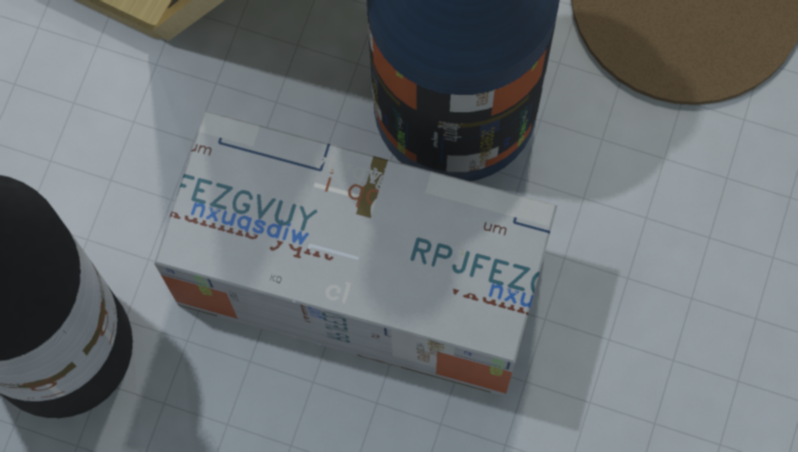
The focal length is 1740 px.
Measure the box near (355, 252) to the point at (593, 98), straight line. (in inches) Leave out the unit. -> 6
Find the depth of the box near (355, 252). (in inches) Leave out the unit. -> 25
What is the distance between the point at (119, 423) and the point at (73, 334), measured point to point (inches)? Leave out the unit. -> 4
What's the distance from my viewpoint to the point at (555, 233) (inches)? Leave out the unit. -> 28
